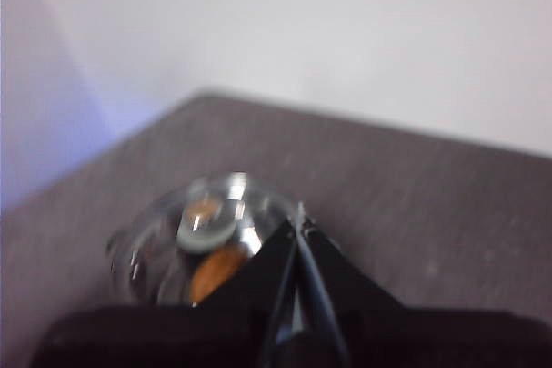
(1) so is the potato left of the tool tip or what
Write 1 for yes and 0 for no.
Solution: 1
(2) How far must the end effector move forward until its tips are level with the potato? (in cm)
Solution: Approximately 30.0 centimeters.
